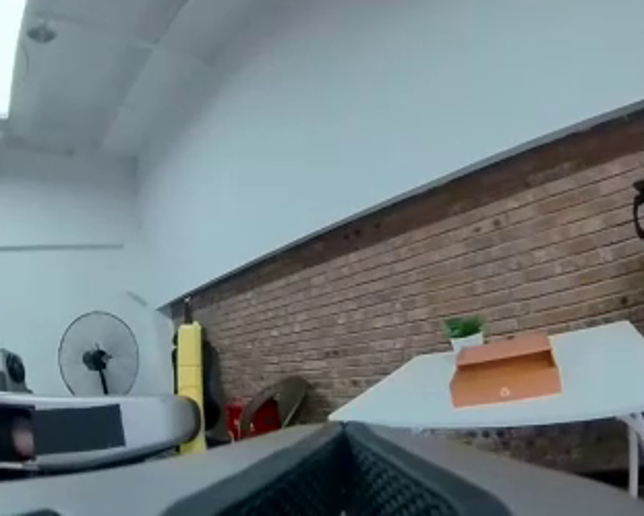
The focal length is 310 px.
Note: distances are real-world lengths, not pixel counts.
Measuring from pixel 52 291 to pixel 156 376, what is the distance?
4.269 feet

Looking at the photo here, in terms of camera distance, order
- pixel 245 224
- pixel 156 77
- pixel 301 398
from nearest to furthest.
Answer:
pixel 301 398
pixel 245 224
pixel 156 77

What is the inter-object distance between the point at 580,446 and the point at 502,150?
124.4 centimetres

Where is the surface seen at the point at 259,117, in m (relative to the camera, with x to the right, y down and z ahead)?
(-0.402, -0.899, 1.906)

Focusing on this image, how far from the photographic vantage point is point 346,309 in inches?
65.34

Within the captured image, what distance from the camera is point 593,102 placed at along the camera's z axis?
79.8cm

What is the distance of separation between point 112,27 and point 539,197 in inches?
115.43

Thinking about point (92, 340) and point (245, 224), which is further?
point (92, 340)

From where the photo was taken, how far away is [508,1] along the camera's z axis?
0.945 meters

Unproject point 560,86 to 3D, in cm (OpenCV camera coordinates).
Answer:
(84.0, -62.8, 86.8)

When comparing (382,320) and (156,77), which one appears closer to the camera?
(382,320)

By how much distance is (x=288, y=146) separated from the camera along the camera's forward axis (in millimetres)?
1735

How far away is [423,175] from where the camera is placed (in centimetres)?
123.2

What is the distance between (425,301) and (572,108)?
3.216ft

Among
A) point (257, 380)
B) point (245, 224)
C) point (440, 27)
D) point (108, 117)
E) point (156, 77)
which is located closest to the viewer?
point (440, 27)

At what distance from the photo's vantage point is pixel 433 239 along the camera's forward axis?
1342mm

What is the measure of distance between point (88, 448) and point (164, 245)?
10.114 feet

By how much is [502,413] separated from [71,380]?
118.15 inches

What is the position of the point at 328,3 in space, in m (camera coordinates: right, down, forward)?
(0.015, -1.474, 1.537)

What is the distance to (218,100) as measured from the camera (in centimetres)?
223.2

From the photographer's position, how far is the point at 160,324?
3.103m

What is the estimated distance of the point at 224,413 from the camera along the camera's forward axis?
8.057 ft

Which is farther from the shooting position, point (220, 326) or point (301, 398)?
point (220, 326)
